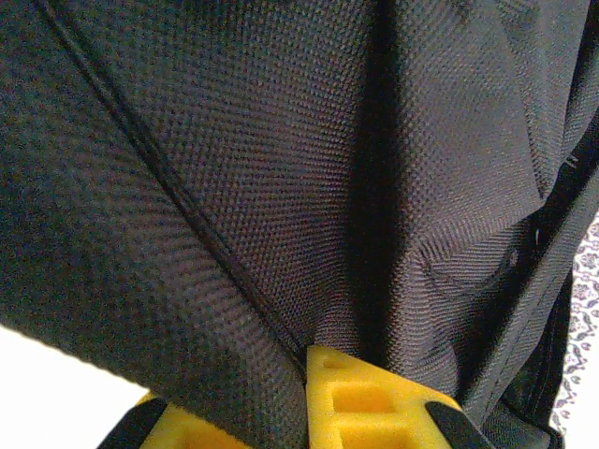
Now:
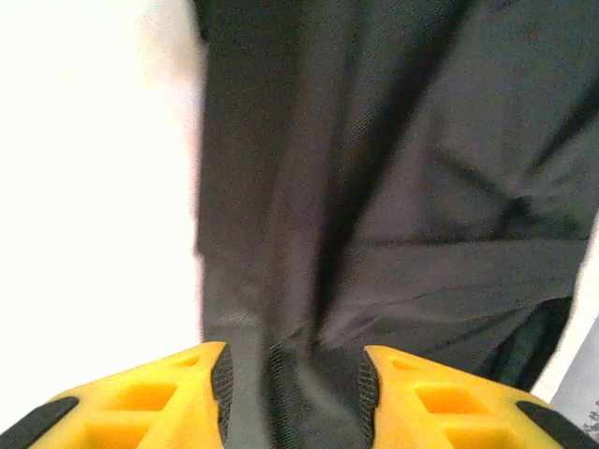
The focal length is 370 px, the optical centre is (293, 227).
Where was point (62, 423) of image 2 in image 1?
on the gripper
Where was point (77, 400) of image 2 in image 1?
on the gripper
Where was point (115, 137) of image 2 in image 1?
out of view
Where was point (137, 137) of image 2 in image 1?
out of view
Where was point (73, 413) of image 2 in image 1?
on the gripper
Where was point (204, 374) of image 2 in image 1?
on the gripper
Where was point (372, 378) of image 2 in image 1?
on the gripper
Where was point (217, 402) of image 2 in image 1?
on the gripper
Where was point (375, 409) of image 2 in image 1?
on the gripper
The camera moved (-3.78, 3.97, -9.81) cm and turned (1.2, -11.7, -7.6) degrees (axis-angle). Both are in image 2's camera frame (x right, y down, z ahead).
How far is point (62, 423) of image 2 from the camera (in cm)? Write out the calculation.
Match in image 1: it moves with the camera, so can't triangulate
Depth: about 5.8 cm
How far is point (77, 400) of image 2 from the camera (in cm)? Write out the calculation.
Match in image 1: it moves with the camera, so can't triangulate
Depth: about 6.4 cm
